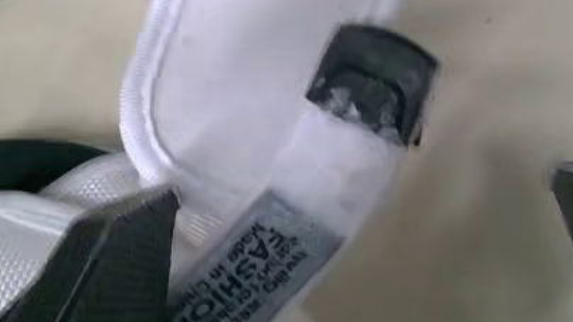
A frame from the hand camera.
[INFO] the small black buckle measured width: 1.8 cm
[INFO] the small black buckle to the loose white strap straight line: 1.4 cm
